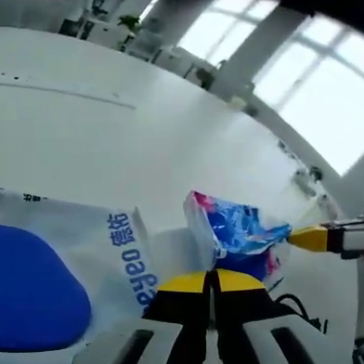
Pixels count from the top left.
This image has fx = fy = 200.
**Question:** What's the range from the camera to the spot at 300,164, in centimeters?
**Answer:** ~114.3 cm

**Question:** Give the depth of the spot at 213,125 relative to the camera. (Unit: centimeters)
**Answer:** ~52.5 cm

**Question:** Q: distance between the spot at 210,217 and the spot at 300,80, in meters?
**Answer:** ~2.547 m

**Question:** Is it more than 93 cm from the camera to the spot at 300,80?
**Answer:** Yes

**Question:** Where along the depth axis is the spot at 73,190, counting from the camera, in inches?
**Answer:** ~5.8 in

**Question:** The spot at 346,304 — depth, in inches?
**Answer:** ~9.1 in

